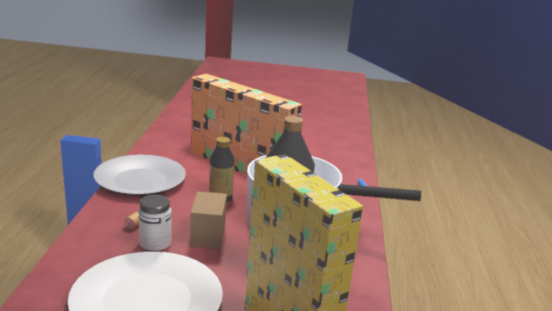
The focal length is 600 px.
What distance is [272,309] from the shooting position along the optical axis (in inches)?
35.80

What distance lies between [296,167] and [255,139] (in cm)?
58.8

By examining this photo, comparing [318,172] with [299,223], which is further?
[318,172]

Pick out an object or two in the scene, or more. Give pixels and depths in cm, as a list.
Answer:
- plate (145, 297): 102.1 cm
- box (207, 220): 115.8 cm

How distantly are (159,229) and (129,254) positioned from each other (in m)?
0.072

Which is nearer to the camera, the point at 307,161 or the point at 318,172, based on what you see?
the point at 307,161

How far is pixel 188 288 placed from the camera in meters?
1.055

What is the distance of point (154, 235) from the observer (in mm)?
1139

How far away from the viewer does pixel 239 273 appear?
1.114 meters

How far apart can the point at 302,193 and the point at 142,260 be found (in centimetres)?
44.7

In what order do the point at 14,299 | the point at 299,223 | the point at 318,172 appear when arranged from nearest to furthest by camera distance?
1. the point at 299,223
2. the point at 14,299
3. the point at 318,172

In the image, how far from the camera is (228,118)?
1.484m

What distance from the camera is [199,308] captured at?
99.5 centimetres

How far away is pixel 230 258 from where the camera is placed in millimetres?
1159

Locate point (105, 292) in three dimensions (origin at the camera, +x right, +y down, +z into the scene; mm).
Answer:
(-294, 235, 1027)

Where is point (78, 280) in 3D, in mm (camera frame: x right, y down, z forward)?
(-340, 216, 1033)

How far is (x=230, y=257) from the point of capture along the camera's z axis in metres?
1.162

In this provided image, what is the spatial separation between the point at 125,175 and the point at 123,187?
61 millimetres
